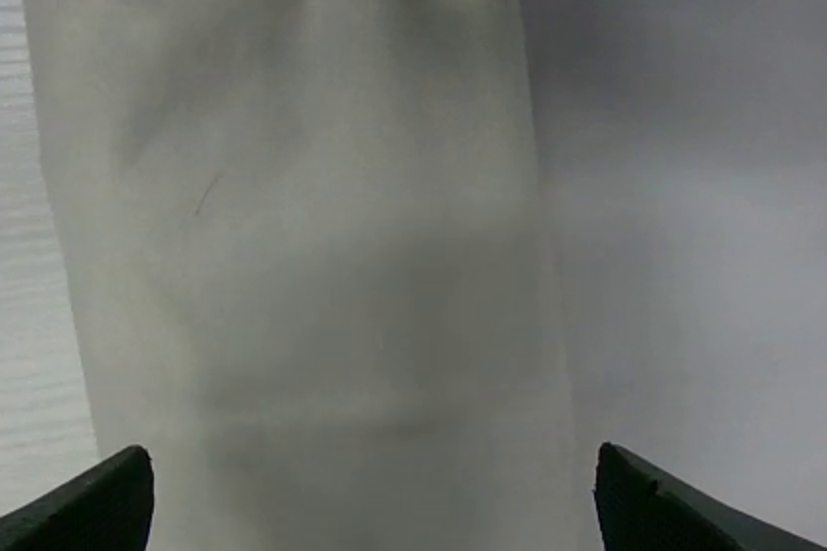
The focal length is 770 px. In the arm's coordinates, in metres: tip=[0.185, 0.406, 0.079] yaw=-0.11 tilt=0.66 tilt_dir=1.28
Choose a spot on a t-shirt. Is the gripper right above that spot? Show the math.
T-shirt: pixel (326, 380)
Going straight down, the gripper lands at: (336, 380)
Offset right in the picture ≈ -0.003 m
Offset up in the picture ≈ 0.001 m
Picture right, in the arm's axes = (cos(yaw), sin(yaw)) = (cos(-0.11), sin(-0.11)) = (0.994, -0.110)
Picture up, in the arm's axes = (-sin(yaw), cos(yaw)) = (0.110, 0.994)
Move = offset right × picture right + offset up × picture up = -0.003 × (0.994, -0.110) + 0.001 × (0.110, 0.994) = (-0.003, 0.001) m
New position = tip + move = (0.185, 0.406) + (-0.003, 0.001) = (0.182, 0.407) m
Length of the move = √((-0.003)² + 0.001²) = 0.003 m
Lined up (within 0.02 m)? 0.003 < 0.02, so yes
